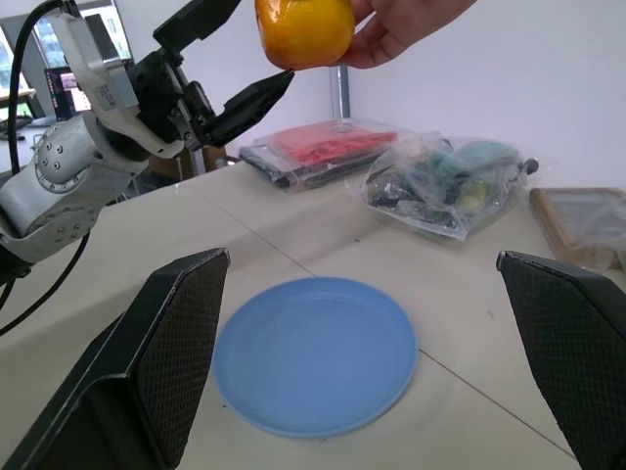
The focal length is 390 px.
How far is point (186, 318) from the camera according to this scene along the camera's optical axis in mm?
73

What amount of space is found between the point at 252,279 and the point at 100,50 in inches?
12.68

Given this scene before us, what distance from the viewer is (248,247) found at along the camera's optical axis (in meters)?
0.56

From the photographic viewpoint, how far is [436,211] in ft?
1.62

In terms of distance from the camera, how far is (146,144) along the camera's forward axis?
271 mm

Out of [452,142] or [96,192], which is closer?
[96,192]

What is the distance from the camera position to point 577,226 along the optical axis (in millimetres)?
461

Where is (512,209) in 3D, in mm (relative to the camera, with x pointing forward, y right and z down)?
(571, 305, -38)

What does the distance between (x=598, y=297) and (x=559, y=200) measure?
542 millimetres

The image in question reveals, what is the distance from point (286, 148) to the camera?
0.80 m

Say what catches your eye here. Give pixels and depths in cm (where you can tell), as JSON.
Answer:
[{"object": "plate", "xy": [313, 353], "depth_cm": 37.1}, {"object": "clear bag", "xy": [445, 187]}]

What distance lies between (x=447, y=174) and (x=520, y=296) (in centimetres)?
48.7

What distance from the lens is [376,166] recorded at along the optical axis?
2.024ft

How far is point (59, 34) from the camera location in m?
0.22

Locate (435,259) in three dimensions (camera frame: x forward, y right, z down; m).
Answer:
(0.494, 0.164, 0.033)

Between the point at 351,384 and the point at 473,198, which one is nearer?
the point at 351,384

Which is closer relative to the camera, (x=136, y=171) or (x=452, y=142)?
(x=136, y=171)

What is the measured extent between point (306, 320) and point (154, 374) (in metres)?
0.36
